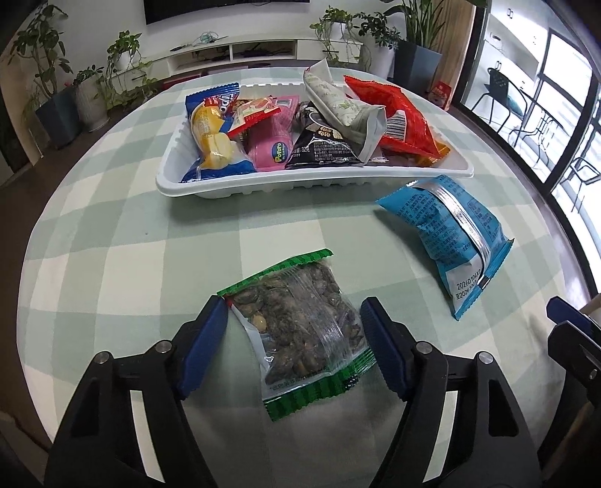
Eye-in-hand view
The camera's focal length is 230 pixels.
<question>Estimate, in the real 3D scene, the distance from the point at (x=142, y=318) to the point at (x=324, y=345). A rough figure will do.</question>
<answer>~11 centimetres</answer>
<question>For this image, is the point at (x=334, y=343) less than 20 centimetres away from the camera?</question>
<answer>yes</answer>
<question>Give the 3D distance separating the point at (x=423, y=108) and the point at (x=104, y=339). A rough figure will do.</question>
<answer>~53 centimetres</answer>
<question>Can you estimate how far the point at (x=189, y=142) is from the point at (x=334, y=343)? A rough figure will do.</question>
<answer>~20 centimetres</answer>
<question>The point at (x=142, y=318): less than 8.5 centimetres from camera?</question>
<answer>no</answer>
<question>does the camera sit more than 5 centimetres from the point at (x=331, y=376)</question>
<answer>yes</answer>
